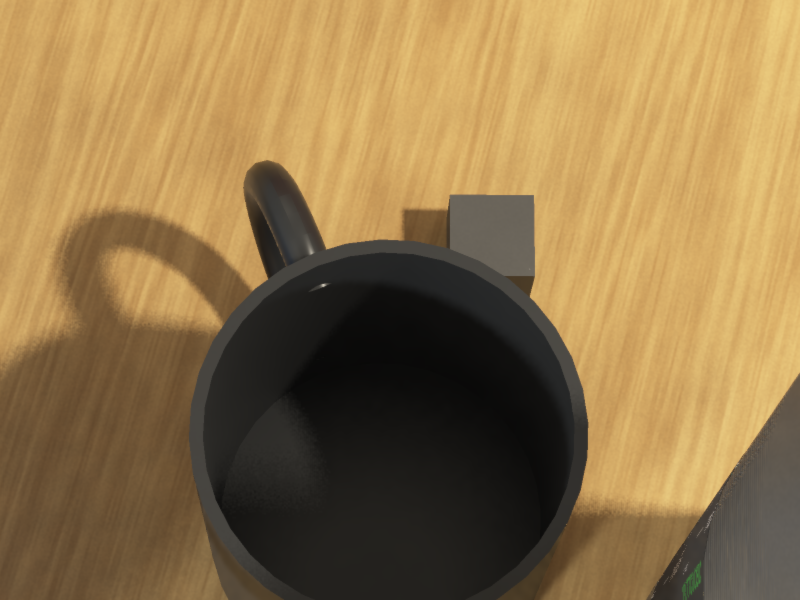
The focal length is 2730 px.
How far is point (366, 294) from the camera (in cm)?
62.9
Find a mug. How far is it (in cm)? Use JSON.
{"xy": [382, 421], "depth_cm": 68.9}
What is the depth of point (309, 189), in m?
0.709
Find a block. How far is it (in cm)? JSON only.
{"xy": [495, 233], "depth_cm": 68.5}
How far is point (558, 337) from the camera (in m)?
0.594
